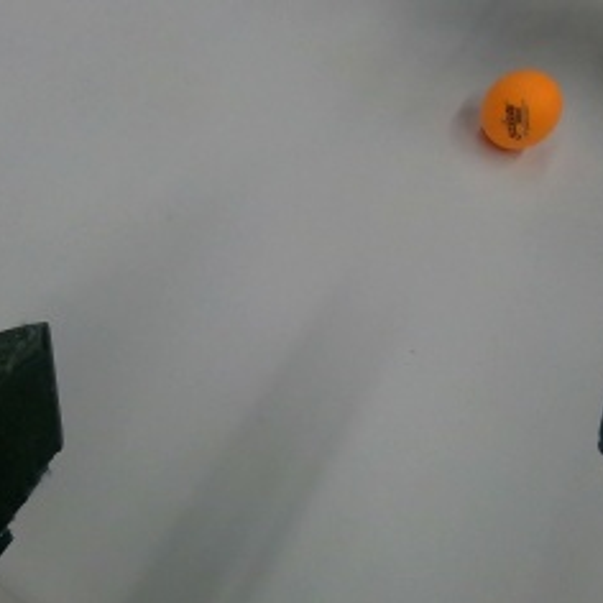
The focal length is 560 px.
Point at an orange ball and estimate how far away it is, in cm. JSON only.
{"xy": [522, 100], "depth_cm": 27.8}
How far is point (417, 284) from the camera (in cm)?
26.2
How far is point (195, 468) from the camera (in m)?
0.21
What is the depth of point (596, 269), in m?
0.28
